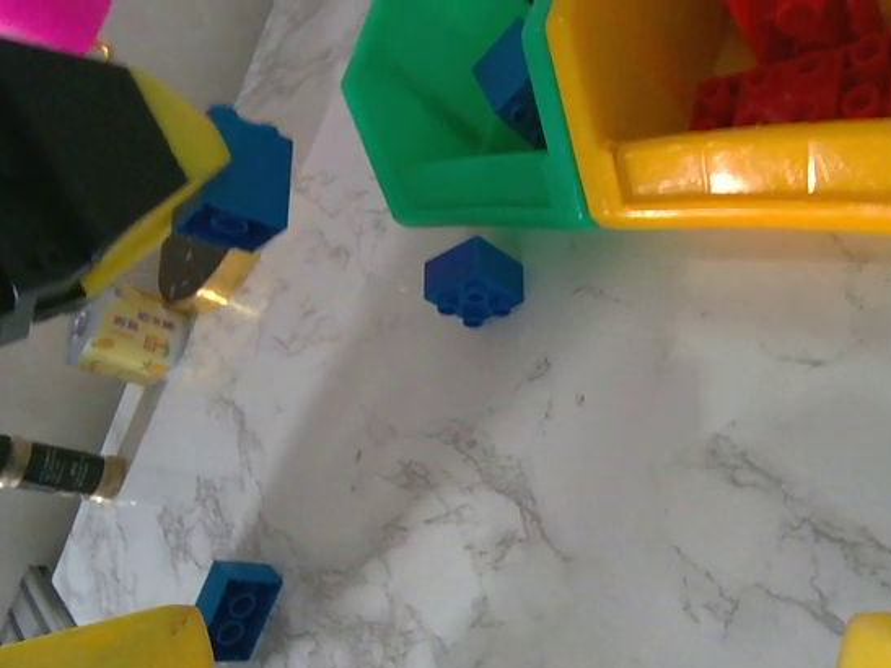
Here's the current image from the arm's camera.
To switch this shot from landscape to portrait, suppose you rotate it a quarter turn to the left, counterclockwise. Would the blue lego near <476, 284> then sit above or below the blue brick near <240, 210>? above
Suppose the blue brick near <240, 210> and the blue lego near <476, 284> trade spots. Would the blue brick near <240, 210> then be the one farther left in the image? no
